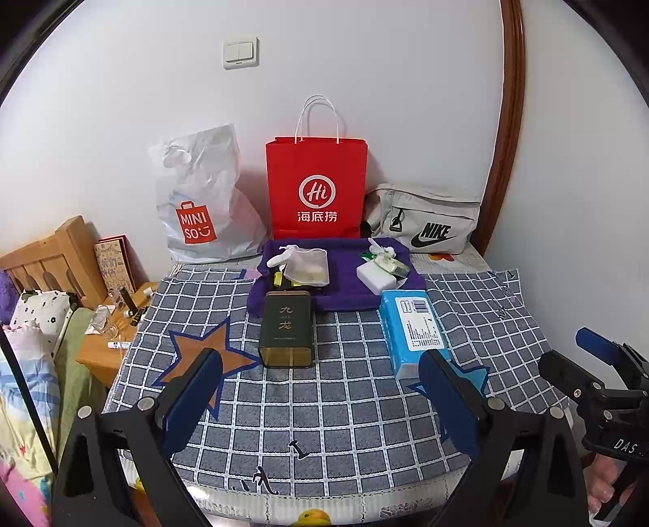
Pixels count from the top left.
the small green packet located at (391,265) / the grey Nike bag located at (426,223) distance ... 8.0 in
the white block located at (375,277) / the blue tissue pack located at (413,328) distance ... 6.4 in
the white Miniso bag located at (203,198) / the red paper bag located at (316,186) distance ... 10.1 in
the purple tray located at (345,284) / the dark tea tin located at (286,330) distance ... 8.4 in
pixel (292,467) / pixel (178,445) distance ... 10.7 in
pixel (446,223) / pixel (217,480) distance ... 29.1 in
